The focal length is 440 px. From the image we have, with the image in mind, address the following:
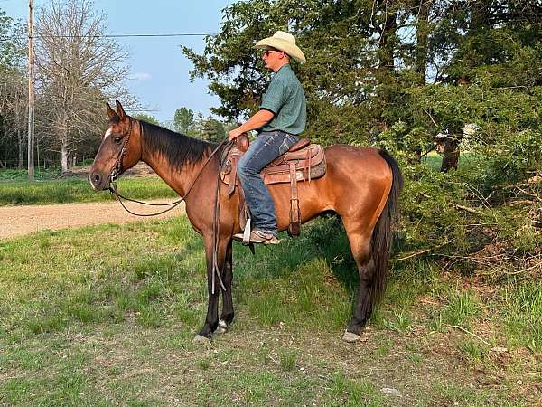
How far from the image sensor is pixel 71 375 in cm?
351

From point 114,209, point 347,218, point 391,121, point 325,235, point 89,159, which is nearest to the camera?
point 347,218

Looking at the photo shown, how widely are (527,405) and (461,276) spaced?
2.15 m

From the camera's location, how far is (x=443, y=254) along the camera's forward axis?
4.55 m

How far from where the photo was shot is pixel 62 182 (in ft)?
65.0

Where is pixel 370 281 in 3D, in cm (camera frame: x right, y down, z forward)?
(96, 75, 426)

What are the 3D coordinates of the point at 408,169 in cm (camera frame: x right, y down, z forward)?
(136, -33, 434)

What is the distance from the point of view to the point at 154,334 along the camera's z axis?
4320mm

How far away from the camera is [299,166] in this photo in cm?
404

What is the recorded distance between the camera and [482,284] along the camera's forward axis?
15.7 ft

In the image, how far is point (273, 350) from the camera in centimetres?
393

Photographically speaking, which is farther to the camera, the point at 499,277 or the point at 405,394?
the point at 499,277

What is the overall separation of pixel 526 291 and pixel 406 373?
1584 mm

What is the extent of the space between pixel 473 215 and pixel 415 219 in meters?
0.56

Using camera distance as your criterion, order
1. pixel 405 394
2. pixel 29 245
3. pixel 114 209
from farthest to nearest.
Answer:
pixel 114 209, pixel 29 245, pixel 405 394

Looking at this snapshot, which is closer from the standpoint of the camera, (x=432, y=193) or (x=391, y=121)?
(x=432, y=193)

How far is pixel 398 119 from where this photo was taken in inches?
198

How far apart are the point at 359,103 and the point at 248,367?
361 cm

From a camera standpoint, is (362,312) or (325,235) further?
(325,235)

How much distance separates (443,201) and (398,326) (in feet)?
4.15

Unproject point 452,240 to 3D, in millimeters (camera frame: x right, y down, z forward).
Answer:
(1748, 353, 4262)

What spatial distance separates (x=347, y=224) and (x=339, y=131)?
1.78 m

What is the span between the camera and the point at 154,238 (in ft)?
28.9
